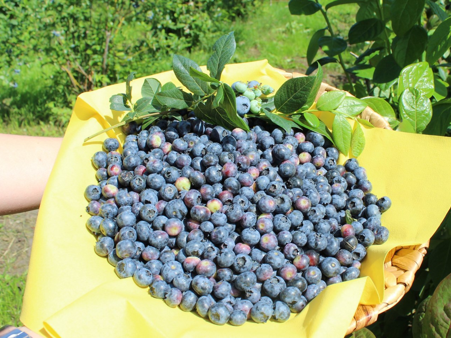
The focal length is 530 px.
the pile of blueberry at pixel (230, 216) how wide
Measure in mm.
Close to 296 mm.
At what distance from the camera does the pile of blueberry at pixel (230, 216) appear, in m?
I'd say 0.508 m.
